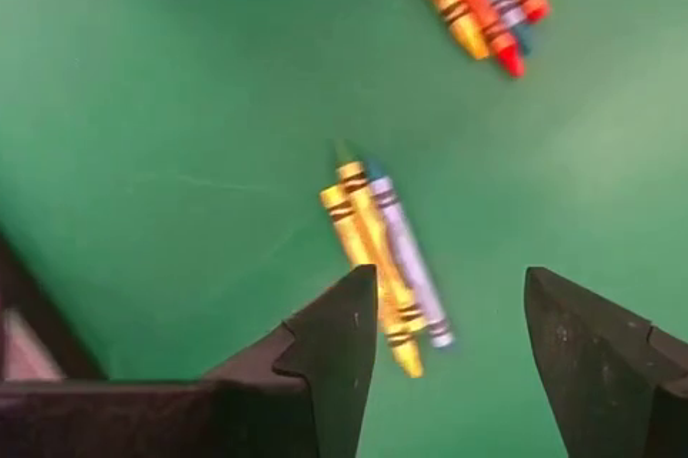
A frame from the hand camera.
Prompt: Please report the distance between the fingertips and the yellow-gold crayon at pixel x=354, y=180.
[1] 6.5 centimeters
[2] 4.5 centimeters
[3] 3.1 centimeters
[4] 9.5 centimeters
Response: 4

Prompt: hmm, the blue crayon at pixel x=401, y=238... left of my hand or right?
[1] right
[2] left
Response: 2

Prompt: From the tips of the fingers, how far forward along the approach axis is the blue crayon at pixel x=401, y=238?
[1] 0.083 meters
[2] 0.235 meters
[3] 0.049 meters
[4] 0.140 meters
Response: 1

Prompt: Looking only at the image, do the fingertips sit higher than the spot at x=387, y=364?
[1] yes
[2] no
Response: 1

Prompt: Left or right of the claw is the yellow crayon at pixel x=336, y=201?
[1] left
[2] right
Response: 1

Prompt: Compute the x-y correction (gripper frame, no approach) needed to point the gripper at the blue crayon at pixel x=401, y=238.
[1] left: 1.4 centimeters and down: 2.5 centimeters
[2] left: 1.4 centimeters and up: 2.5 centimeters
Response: 1

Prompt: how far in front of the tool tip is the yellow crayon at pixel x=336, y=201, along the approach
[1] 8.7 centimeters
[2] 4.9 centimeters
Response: 1

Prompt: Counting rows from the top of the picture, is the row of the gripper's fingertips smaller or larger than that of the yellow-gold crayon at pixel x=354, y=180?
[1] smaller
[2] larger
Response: 2

